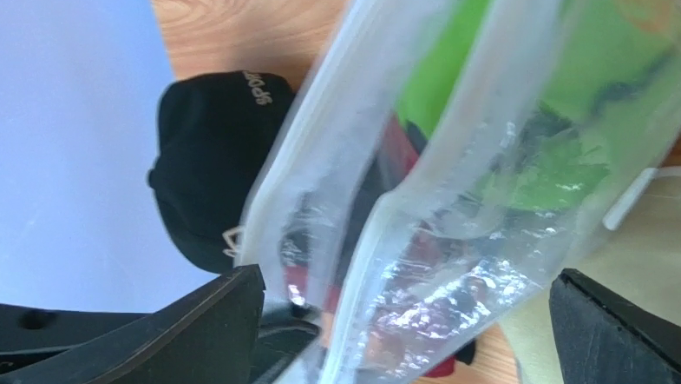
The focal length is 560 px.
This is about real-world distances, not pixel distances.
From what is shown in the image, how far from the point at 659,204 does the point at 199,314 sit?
0.629ft

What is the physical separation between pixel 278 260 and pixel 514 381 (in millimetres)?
328

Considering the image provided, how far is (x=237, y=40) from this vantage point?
1.712 feet

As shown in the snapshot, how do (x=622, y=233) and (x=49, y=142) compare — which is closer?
(x=622, y=233)

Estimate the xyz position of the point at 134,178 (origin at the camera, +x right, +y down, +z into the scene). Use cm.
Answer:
(-23.5, -1.5, 67.8)

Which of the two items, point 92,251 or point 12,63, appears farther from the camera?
point 92,251

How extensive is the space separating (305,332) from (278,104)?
0.293m

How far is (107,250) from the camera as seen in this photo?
26.53 inches

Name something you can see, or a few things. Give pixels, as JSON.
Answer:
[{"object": "green ball", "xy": [587, 47]}, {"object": "midpoint", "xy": [404, 307]}]

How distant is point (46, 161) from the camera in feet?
2.040

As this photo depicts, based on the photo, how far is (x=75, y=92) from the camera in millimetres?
626

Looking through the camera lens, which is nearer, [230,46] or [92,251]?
[230,46]

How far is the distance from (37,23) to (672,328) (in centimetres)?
64.8

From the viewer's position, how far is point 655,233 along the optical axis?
0.210 m

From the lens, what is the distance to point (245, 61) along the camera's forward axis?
1.725ft

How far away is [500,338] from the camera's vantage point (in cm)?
41.6

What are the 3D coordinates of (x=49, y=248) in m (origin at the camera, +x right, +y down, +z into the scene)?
(-0.311, 0.061, 0.636)

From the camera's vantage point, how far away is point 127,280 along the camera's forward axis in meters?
0.694
